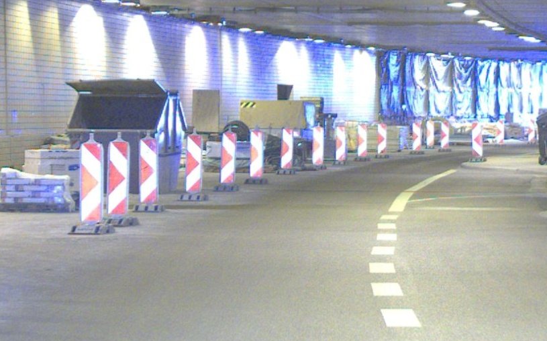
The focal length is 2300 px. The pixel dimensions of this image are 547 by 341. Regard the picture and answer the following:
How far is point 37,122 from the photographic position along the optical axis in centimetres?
4875

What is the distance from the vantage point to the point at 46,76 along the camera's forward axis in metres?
49.5

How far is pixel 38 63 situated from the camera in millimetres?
48783

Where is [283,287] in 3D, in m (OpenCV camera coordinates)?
(0.09, 1.03, 20.52)

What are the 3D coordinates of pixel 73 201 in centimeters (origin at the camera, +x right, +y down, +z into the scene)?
(-316, 48, 3634)

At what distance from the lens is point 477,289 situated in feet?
66.0

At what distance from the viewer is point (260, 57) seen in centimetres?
7732

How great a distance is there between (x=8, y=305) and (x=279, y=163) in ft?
109

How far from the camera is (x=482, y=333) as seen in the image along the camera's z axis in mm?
16158

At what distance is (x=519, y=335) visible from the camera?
632 inches

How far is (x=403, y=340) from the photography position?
15607 mm

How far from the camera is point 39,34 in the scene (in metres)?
48.8

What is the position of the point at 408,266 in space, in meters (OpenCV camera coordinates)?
(1.37, 0.97, 23.36)
